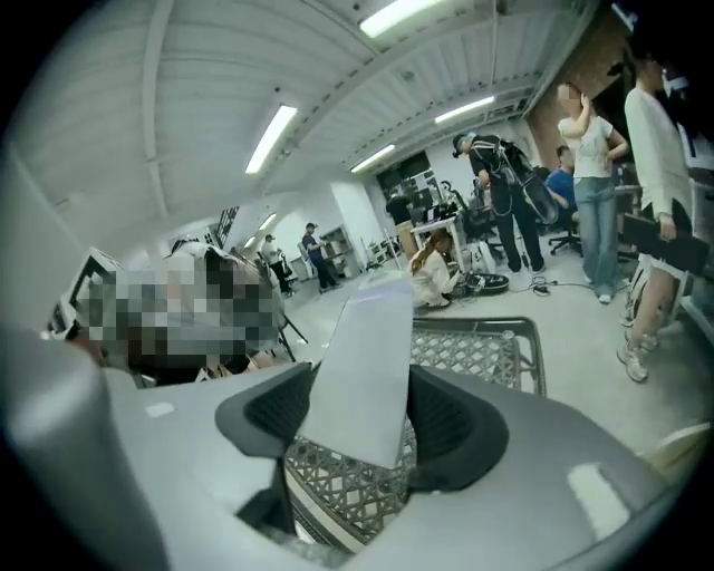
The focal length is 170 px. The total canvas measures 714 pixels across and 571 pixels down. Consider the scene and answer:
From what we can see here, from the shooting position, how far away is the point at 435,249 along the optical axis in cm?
145.9

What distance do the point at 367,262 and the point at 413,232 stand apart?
1784mm

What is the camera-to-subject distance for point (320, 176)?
10.366ft

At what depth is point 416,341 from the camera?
48.2 cm

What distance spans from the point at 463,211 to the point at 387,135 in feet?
7.32

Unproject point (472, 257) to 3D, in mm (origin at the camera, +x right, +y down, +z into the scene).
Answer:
(1216, -263, 1656)

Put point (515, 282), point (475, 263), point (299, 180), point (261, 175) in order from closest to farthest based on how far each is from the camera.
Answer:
point (515, 282)
point (475, 263)
point (261, 175)
point (299, 180)

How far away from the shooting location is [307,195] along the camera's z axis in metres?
3.49

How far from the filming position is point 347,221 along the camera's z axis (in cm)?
348.6

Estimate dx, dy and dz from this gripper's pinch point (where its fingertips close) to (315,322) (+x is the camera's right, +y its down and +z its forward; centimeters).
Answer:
(-70.4, 57.5, 227.9)

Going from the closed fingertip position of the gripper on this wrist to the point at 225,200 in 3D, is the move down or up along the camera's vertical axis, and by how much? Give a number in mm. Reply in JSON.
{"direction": "up", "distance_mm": 1530}

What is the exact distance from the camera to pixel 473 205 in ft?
8.17

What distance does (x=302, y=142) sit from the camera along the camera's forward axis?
183.7cm

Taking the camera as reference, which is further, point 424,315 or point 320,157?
point 320,157

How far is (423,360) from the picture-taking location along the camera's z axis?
409mm

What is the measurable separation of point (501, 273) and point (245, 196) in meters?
4.24

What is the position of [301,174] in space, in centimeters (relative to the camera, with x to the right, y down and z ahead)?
(-130.3, -225.9, 308.3)

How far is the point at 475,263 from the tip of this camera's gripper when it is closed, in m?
1.99

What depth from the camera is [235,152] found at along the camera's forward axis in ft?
5.11

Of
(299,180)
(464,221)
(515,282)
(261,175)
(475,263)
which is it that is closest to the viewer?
(515,282)

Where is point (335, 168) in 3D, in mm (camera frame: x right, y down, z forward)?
(-630, -2534, 3345)

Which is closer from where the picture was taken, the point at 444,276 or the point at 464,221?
the point at 444,276

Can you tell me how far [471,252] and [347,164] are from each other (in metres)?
3.33

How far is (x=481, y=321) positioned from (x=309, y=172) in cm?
396.7

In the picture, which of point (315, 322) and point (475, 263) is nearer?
point (475, 263)

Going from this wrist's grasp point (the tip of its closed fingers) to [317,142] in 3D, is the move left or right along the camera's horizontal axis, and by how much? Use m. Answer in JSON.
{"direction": "left", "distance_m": 0.743}

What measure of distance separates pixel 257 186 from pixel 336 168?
176.3 centimetres
